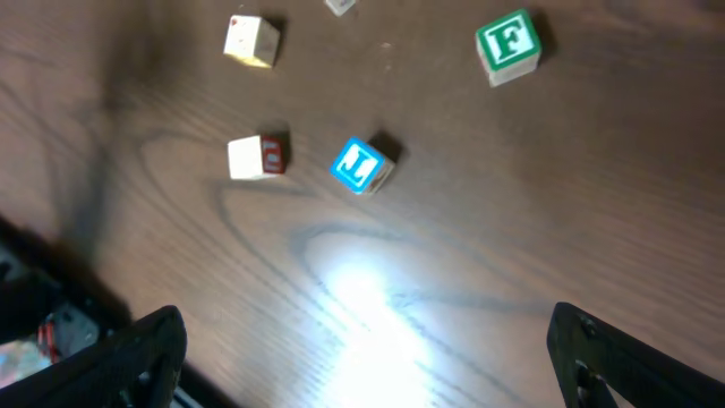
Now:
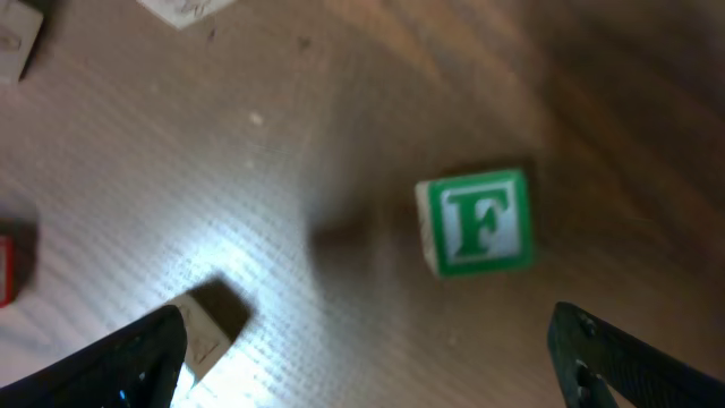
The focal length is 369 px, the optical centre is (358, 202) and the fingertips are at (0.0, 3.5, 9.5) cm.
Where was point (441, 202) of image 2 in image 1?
[485, 36]
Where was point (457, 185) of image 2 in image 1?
[491, 26]
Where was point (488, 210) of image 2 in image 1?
[511, 32]
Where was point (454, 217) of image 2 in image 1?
[494, 41]
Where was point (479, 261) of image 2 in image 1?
[512, 57]
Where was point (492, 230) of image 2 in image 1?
[515, 41]
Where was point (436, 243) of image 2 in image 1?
[487, 56]
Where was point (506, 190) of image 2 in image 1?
[518, 20]
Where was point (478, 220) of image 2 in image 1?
[506, 39]
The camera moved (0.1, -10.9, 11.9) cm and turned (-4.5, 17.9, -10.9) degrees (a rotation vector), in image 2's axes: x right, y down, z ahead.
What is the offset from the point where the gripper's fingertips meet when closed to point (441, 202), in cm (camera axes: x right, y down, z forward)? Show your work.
Match in image 1: (485, 36)
Lens distortion: small
With the camera's turn undone = (485, 36) rotated by (4.5, -17.9, 10.9) degrees = (398, 28)
Shift in y = 28 − 202 = -174 px
Pixels from centre = 28 − 202 = -174 px
Depth = (focal length × move down − pixels from centre × move ahead) / shift = (369 × (-10.9) − (-174) × 11.9) / (-174) = (-4022.1 − (-2070.6)) / (-174) = -1951.5 / (-174) = 11.2 cm
Right of the camera = (x − centre x) × depth / focal length = (441 − 358) × 11.2 / 369 = 2.5 cm
Down from the camera = (y − centre y) × depth / focal length = (202 − 202) × 11.2 / 369 = 0.0 cm
From the fingertips = (right, down, depth) − fingertips = (2.5, 0.0, 11.2) − (0.0, 3.5, 9.5) = (2.5, -3.5, 1.7) cm
Between the fingers? no
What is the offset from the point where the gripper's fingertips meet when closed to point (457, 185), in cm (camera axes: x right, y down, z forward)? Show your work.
Match in image 1: (491, 26)
Lens distortion: small
With the camera's turn undone = (491, 26) rotated by (4.5, -17.9, 10.9) degrees = (405, 21)
Shift in y = 21 − 185 = -164 px
Pixels from centre = 21 − 202 = -181 px
Depth = (focal length × move down − pixels from centre × move ahead) / shift = (369 × (-10.9) − (-181) × 11.9) / (-164) = (-4022.1 − (-2153.9)) / (-164) = -1868.2 / (-164) = 11.4 cm
Right of the camera = (x − centre x) × depth / focal length = (457 − 358) × 11.4 / 369 = 3.1 cm
Down from the camera = (y − centre y) × depth / focal length = (185 − 202) × 11.4 / 369 = -0.5 cm
From the fingertips = (right, down, depth) − fingertips = (3.1, -0.5, 11.4) − (0.0, 3.5, 9.5) = (3.1, -4.0, 1.9) cm
Between the fingers? no
